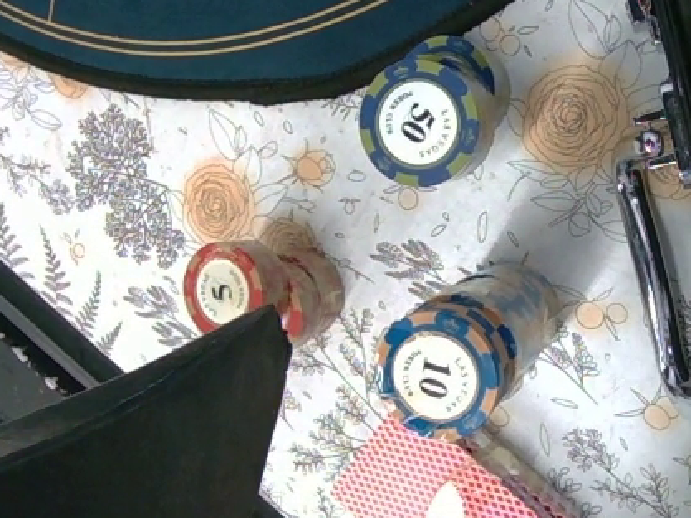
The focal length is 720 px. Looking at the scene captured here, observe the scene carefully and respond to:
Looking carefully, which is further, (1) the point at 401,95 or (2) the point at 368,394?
(2) the point at 368,394

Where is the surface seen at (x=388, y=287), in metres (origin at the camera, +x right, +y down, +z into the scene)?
(0.020, 0.012, 0.315)

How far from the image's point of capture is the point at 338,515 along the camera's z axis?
348 mm

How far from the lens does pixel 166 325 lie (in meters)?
0.38

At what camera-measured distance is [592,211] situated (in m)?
0.27

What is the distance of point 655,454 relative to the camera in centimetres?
26.8

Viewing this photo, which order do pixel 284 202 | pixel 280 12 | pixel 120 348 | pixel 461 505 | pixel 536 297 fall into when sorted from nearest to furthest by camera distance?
pixel 536 297
pixel 461 505
pixel 280 12
pixel 284 202
pixel 120 348

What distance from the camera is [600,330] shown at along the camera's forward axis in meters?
0.27

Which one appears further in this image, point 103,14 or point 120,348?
point 120,348

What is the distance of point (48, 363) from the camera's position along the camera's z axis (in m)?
0.43

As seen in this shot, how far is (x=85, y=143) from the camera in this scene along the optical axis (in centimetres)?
38.7

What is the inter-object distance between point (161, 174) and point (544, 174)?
18.9 centimetres

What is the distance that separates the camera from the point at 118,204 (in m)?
0.38

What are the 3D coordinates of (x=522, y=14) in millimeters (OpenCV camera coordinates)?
(68, -95, 266)

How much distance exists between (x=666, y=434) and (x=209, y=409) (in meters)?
0.21

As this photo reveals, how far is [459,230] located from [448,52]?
3.00 inches

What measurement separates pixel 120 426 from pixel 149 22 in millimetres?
292

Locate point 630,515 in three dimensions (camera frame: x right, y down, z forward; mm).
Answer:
(115, 105, 277)

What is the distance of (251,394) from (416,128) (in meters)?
0.12

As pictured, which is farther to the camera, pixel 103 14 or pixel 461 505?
pixel 103 14

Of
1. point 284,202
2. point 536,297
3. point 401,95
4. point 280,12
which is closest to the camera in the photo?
point 401,95

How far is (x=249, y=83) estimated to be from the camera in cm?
32.7

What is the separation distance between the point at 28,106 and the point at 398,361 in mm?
274
